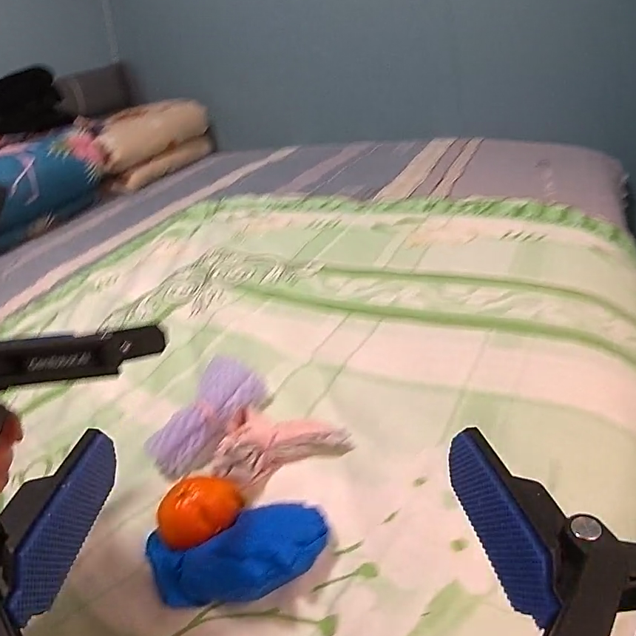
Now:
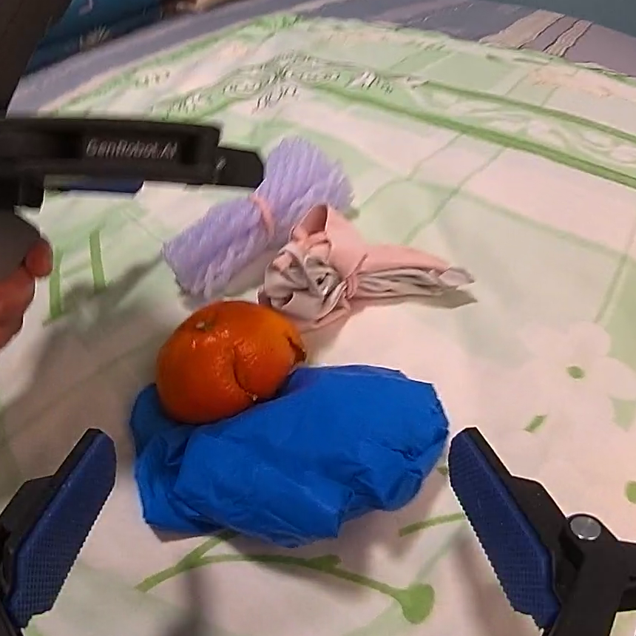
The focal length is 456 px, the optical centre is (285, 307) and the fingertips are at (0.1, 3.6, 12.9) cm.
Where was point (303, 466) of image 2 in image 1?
[245, 557]
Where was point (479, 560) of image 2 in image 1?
[361, 599]
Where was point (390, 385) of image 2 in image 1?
[296, 509]
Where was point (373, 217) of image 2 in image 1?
[283, 400]
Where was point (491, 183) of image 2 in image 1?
[369, 354]
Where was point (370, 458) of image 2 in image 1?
[280, 547]
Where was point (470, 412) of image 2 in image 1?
[350, 517]
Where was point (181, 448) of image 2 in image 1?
[179, 562]
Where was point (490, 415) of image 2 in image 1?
[361, 518]
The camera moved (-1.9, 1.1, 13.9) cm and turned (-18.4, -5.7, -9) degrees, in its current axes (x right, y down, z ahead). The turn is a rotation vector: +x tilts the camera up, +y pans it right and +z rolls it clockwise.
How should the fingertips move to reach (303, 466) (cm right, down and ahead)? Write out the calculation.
Match in image 1: (245, 557)
Lens distortion: too large to triangulate
Estimated depth ≈ 13.4 cm
Right of the camera ≈ 0.6 cm
Down from the camera ≈ 4.9 cm
Offset = (right, down, depth) - fingertips = (0.6, 4.9, 13.4) - (0.1, 3.6, 12.9) = (0.5, 1.3, 0.5) cm
Is that point where the fingertips would close? maybe
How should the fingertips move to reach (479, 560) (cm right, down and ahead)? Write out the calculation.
Match in image 1: (361, 599)
Lens distortion: too large to triangulate
Estimated depth ≈ 13.1 cm
Right of the camera ≈ 6.8 cm
Down from the camera ≈ 8.9 cm
Offset = (right, down, depth) - fingertips = (6.8, 8.9, 13.1) - (0.1, 3.6, 12.9) = (6.7, 5.3, 0.2) cm
Is that point where the fingertips would close? no
